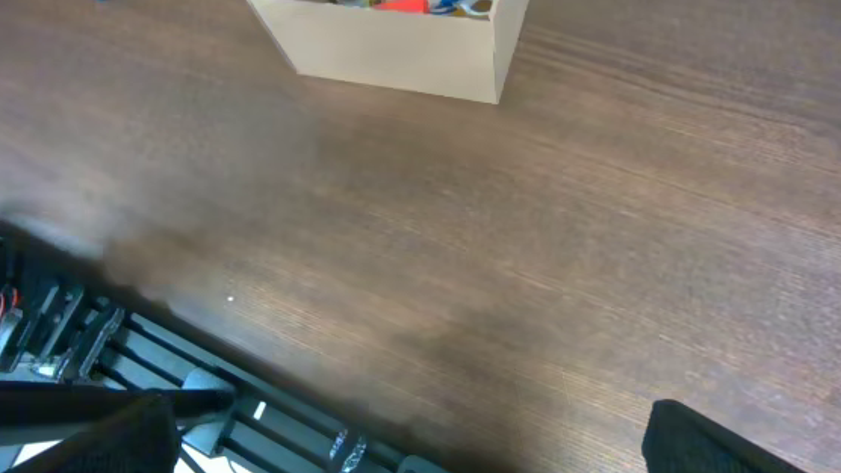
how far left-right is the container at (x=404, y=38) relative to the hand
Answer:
left 0.3 in
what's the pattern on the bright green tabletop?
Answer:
it's not green, it's brown with a wood grain look
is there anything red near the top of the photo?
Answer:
yes, there's something red in the box at the top.
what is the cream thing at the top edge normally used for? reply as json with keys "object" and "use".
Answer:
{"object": "box", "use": "holding and storing small items"}
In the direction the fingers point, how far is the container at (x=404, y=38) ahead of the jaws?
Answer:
roughly 12.0 in
